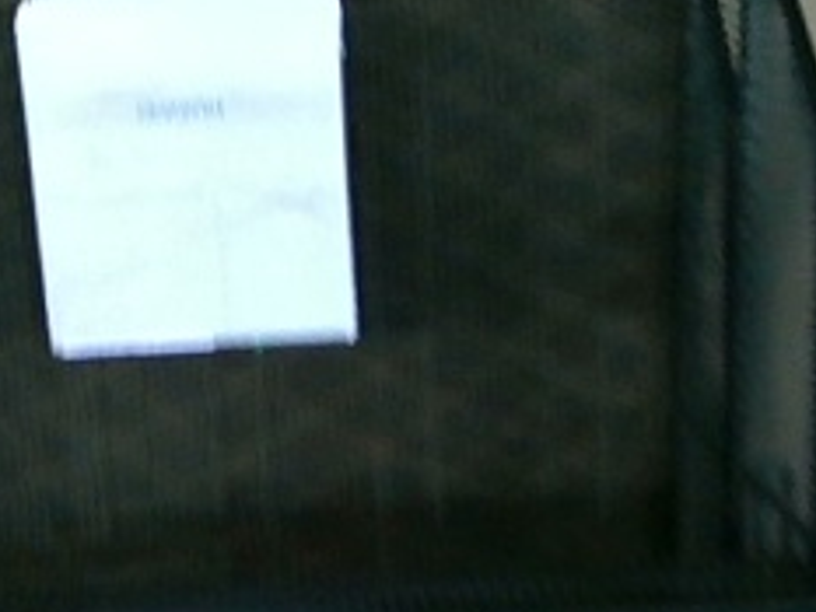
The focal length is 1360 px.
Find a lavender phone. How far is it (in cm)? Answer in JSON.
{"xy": [187, 169], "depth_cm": 38.1}
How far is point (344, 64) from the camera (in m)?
0.379
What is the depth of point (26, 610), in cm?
27.9
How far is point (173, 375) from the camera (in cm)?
40.7
